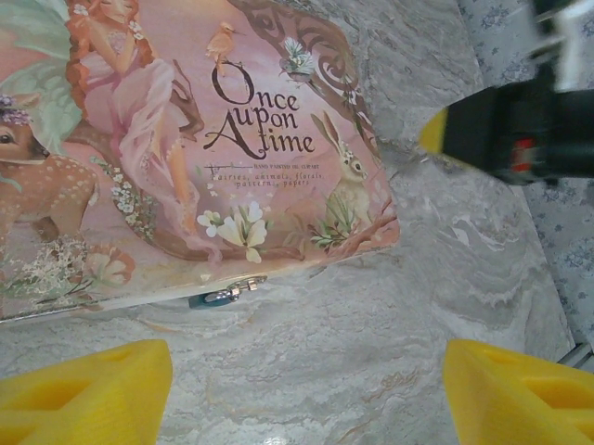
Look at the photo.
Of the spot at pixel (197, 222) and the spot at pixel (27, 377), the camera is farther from the spot at pixel (197, 222).
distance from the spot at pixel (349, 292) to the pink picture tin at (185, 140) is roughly 207 millimeters
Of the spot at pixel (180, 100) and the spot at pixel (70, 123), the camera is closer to the spot at pixel (70, 123).
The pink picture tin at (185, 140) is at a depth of 178 millimeters.
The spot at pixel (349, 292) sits 326 millimeters from the camera.
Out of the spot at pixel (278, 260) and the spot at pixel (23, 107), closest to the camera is the spot at pixel (23, 107).
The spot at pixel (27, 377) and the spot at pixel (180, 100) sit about 144 millimeters from each other.
